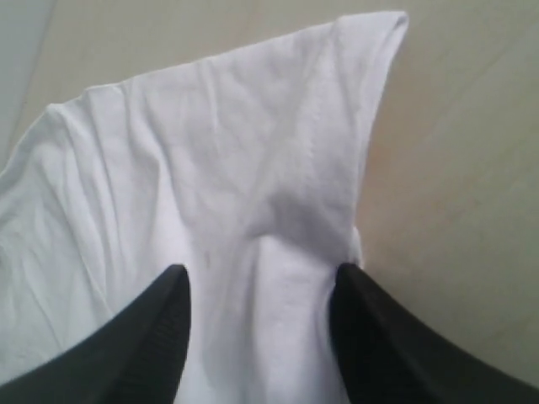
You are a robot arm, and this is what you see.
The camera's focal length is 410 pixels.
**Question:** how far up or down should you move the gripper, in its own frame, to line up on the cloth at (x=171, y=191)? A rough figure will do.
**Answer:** 4 millimetres up

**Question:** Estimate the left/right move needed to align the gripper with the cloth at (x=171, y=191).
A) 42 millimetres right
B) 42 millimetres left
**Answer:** B)

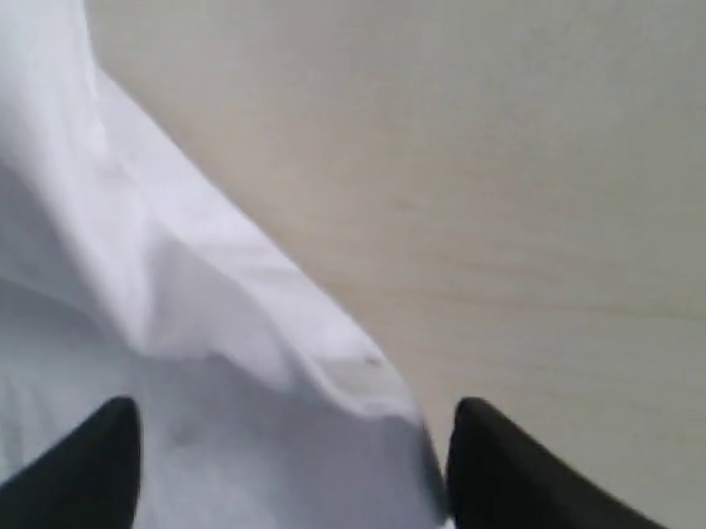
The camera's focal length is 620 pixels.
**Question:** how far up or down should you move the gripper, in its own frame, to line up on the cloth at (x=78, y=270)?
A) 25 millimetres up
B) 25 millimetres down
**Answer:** A)

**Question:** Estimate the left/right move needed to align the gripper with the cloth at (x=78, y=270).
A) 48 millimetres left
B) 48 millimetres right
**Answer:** A)

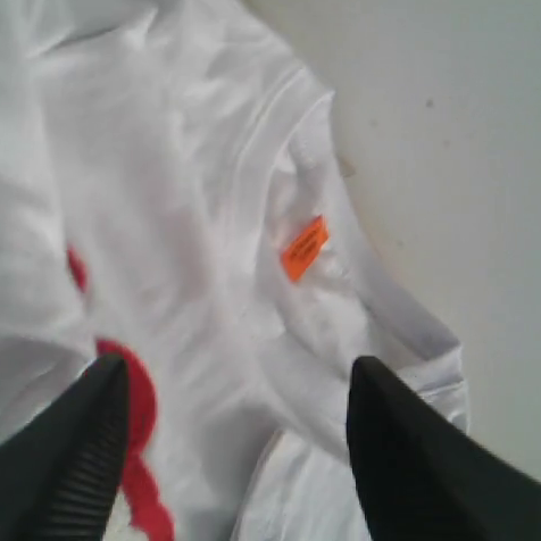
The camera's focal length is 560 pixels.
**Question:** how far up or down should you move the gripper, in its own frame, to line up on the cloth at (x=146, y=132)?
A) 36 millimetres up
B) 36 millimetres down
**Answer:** A)

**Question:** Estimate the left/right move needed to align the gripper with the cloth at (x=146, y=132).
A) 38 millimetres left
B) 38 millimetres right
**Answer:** A)

